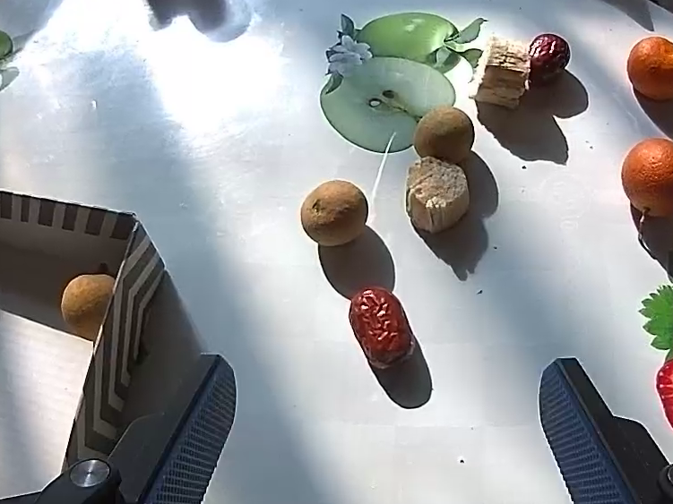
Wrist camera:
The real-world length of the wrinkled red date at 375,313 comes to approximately 27 mm.
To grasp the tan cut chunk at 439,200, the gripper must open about 24 mm.
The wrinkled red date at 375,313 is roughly 19 mm across.
